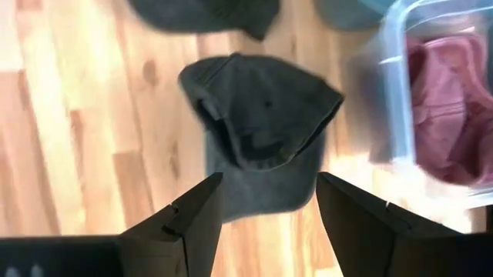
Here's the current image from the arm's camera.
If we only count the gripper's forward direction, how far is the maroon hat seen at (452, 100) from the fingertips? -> Along the gripper's pointing direction, the maroon hat seen at (452, 100) lies ahead of the fingertips by 0.145 metres.
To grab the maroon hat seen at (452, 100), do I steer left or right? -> With respect to the fingers, the maroon hat seen at (452, 100) is located on the right.
